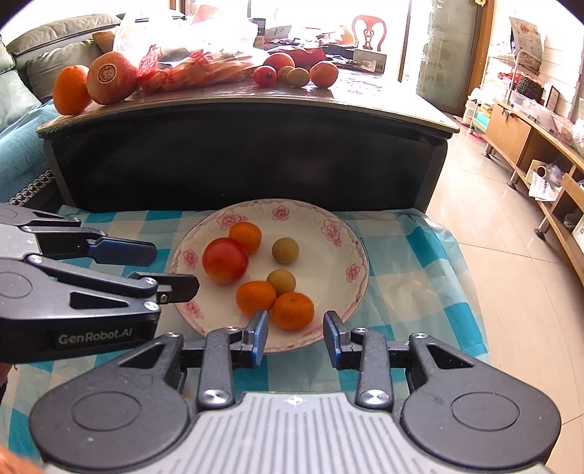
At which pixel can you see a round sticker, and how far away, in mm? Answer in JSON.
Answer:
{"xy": [109, 77], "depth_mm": 227}

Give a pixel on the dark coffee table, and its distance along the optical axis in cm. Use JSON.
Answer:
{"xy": [256, 153], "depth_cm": 27.8}

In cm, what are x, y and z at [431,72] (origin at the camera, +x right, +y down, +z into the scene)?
(124.8, -165.2, 181.4)

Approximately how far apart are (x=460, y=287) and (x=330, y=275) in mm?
130

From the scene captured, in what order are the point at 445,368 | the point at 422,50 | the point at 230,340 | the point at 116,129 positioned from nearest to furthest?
the point at 445,368 → the point at 230,340 → the point at 116,129 → the point at 422,50

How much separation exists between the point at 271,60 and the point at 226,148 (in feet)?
0.463

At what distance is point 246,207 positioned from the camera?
285 mm

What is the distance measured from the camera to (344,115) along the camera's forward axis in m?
0.235

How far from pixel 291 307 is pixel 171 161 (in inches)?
8.83

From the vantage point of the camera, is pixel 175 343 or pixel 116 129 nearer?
pixel 175 343

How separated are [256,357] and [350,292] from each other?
13.9cm

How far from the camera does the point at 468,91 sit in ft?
5.830

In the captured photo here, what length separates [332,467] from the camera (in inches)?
1.45

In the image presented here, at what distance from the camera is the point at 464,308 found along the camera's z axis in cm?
20.9

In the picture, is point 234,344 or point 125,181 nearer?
point 234,344

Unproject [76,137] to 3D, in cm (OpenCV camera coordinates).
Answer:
(-31.6, -17.0, 27.3)

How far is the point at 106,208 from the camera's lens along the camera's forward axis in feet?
1.091

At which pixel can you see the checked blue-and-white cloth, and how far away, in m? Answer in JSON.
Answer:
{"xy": [408, 255], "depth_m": 0.272}

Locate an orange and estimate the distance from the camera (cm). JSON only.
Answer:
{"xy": [324, 73], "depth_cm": 26.0}

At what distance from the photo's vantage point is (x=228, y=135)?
0.264 m

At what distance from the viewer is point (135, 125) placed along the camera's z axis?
0.255 meters

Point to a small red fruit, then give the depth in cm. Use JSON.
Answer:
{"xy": [265, 76], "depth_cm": 25.6}
